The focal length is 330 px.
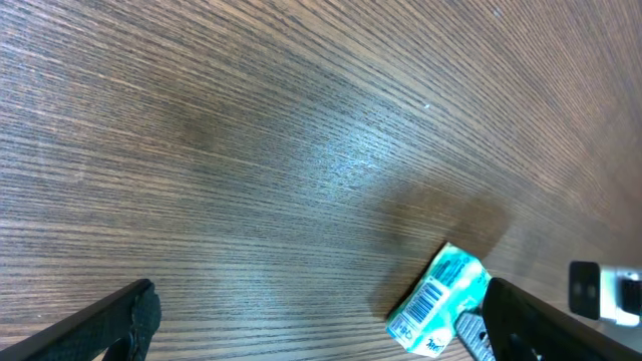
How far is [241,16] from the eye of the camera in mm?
108

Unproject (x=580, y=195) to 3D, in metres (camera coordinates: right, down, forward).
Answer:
(0.269, 0.014, 0.335)

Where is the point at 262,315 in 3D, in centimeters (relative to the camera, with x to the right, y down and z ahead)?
(-3.0, 6.8, 16.4)

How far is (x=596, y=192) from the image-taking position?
1.175 feet

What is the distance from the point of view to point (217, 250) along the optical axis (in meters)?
0.14

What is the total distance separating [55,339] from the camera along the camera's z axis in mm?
62

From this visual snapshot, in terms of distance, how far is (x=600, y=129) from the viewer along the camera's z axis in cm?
29.8

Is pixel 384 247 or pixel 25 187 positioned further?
pixel 384 247

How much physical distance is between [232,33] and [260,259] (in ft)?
0.31

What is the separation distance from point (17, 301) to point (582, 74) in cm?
34.6

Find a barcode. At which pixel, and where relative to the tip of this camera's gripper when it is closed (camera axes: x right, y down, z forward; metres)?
[429, 299], offset (0.071, 0.043, 0.114)

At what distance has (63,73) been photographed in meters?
0.09

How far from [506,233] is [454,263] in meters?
0.10

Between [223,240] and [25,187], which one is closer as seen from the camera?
[25,187]

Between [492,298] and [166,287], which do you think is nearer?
[492,298]

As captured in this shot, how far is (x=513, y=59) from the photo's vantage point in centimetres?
19.2

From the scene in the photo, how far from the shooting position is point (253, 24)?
11.1 centimetres

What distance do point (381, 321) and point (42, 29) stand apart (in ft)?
0.75
